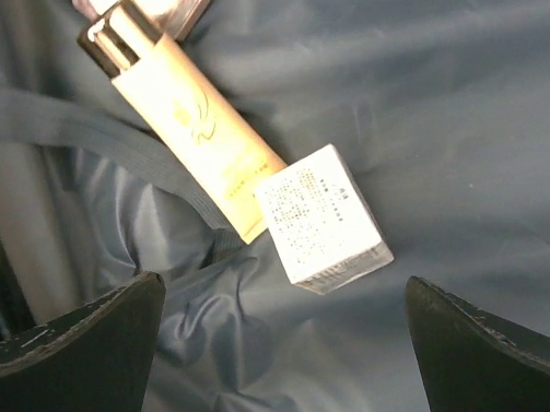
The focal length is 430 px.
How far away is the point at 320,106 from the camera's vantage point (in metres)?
0.24

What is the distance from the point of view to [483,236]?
247mm

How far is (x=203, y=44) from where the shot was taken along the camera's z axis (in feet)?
0.77

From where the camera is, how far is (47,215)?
213mm

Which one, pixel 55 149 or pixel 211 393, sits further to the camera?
pixel 211 393

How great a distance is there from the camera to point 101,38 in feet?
0.62

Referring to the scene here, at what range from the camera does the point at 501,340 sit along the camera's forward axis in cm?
8.6

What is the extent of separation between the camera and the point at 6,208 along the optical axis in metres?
0.19

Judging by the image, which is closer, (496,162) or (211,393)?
(496,162)

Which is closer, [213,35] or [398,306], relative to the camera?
[213,35]

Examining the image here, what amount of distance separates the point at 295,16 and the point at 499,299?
7.95 inches

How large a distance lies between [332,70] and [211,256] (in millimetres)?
129

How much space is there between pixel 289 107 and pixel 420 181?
88 millimetres

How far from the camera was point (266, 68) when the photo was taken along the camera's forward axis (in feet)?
0.77

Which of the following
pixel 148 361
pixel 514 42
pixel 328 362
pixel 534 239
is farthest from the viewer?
pixel 328 362

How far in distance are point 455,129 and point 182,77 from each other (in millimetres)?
150

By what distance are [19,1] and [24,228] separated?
0.361 feet

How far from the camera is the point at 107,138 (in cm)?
22.6

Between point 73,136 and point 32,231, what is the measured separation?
0.167 feet

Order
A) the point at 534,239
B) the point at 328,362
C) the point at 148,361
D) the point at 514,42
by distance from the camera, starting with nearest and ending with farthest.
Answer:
the point at 148,361, the point at 514,42, the point at 534,239, the point at 328,362

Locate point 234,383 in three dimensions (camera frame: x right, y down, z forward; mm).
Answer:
(-28, 124, 293)

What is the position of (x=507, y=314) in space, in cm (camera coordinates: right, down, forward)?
(14.4, 6.7, 25.5)

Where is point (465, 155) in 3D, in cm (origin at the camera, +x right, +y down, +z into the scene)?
(10.9, -2.9, 24.4)
